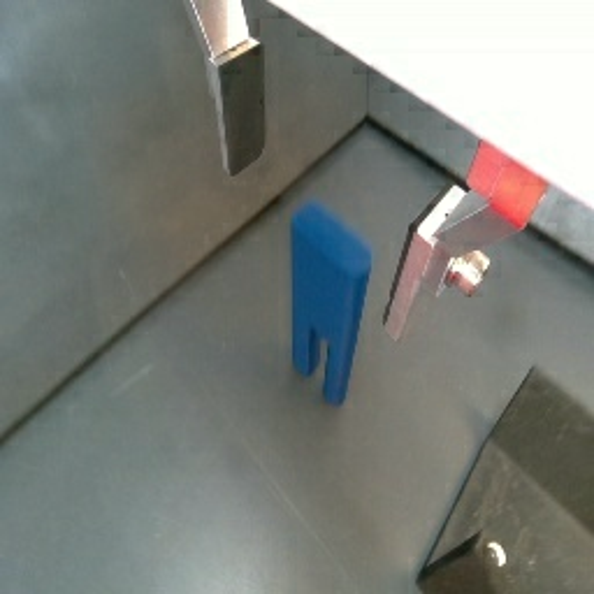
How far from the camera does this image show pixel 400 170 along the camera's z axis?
1.103 feet

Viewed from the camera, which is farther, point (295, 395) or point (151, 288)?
point (151, 288)

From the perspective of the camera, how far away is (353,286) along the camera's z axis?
0.511 feet

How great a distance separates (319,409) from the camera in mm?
230

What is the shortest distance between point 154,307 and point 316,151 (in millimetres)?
174

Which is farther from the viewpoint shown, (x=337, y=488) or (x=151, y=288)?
(x=151, y=288)

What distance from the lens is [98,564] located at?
19.1 centimetres

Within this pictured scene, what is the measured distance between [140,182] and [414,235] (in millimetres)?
208

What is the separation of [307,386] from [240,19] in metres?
0.17

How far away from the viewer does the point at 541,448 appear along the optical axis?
0.656 ft

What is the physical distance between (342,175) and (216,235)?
0.413ft

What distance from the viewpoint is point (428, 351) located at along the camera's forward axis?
249 mm

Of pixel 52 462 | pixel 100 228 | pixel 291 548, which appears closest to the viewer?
pixel 291 548

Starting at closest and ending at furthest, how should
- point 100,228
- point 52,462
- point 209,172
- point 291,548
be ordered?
point 291,548, point 52,462, point 100,228, point 209,172

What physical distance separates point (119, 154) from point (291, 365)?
15.7cm

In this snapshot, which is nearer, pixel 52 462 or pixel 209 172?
pixel 52 462

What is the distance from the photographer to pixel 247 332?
25.6 centimetres

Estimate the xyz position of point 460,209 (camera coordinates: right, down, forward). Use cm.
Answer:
(4.6, -1.8, 9.7)

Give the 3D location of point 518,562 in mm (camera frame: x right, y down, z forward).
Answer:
(117, 101, 184)

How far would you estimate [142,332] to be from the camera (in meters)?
0.26

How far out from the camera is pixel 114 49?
0.24 meters

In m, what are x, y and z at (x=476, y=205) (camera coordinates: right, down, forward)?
(0.048, -0.018, 0.092)

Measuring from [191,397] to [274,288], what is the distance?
0.278 feet
